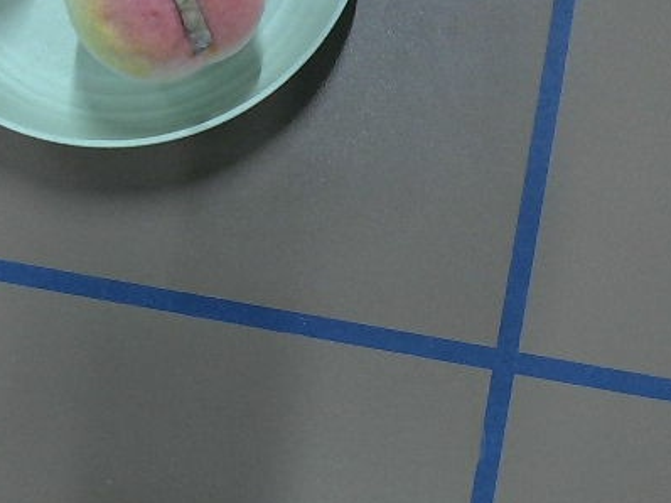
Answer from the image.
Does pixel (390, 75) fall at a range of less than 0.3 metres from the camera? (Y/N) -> N
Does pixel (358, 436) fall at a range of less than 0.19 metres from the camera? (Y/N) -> N
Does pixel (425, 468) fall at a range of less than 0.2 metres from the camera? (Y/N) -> N
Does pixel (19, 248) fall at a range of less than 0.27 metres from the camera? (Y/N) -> N
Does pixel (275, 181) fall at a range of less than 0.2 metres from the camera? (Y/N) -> N
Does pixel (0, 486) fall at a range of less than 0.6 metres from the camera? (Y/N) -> Y
